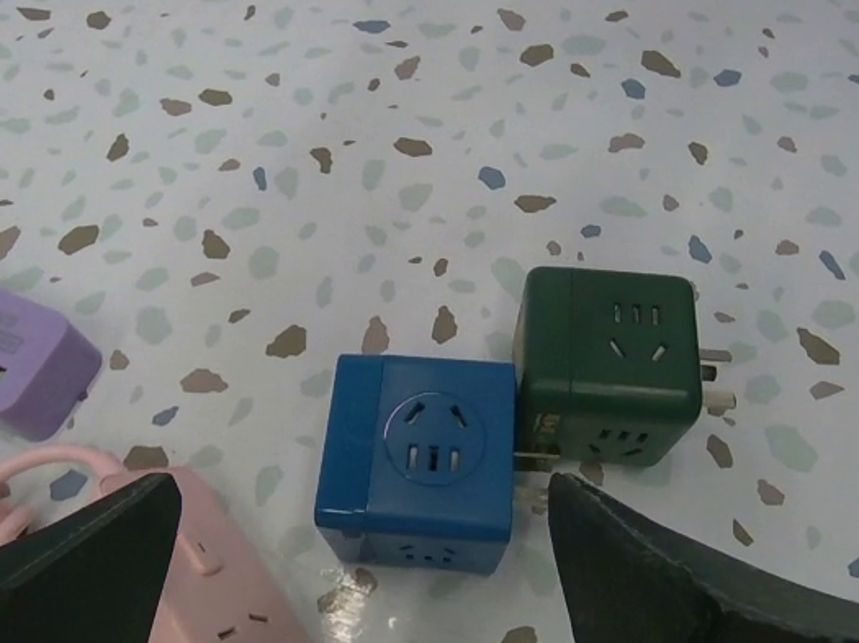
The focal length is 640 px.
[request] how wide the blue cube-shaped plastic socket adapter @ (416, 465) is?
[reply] 5.8 centimetres
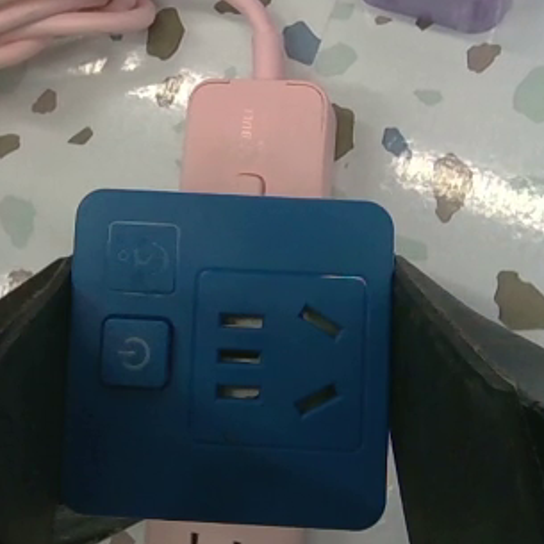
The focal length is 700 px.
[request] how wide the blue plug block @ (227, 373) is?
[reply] 5.6 centimetres
